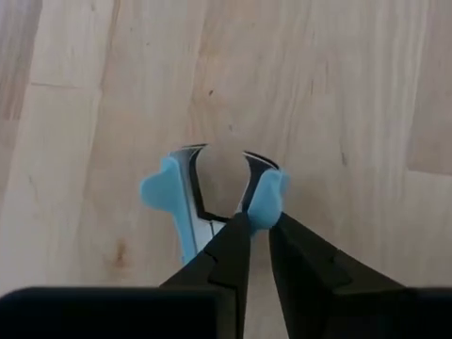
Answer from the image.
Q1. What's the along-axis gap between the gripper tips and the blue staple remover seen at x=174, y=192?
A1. Still 1.4 cm.

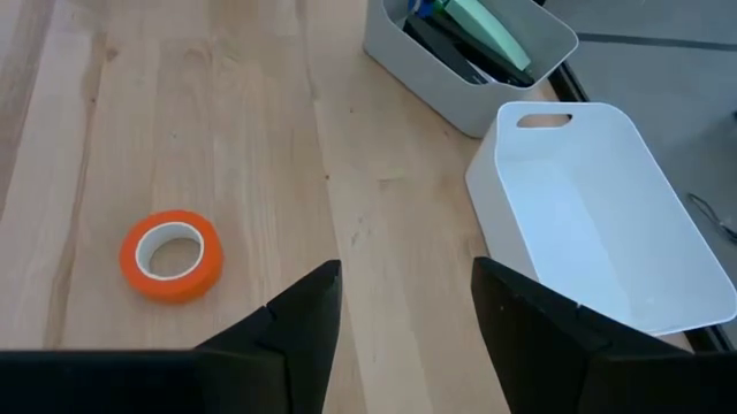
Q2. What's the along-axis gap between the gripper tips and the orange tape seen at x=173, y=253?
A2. Still 14.9 cm.

